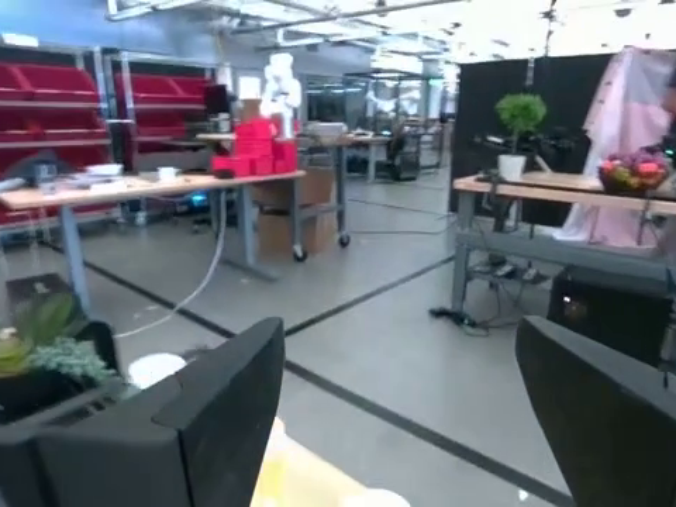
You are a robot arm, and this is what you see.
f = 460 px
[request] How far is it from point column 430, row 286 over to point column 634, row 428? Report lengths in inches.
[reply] 127.0 in
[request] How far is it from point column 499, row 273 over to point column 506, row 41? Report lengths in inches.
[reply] 131.1 in
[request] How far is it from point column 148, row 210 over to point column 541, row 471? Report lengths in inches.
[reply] 179.5 in
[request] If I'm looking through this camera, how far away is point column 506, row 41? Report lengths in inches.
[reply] 190.9 in
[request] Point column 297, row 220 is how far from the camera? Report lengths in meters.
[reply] 3.682 m
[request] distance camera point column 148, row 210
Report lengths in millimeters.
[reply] 4980 mm
